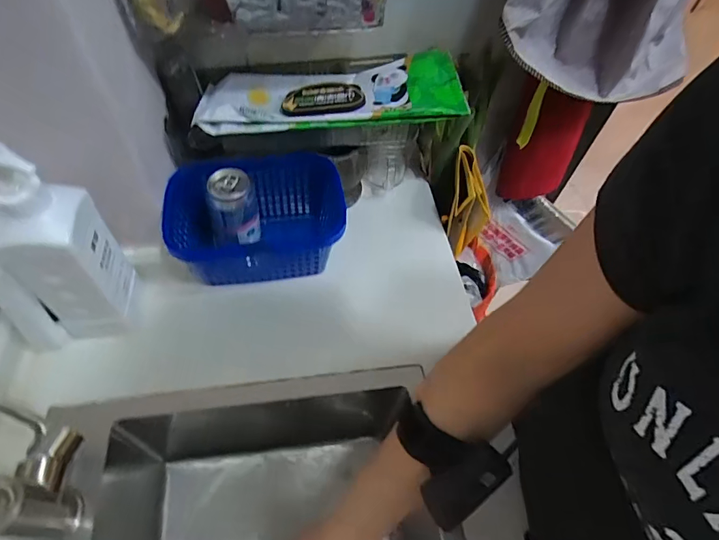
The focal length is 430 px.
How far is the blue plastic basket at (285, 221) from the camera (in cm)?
61.3
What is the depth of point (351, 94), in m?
0.560
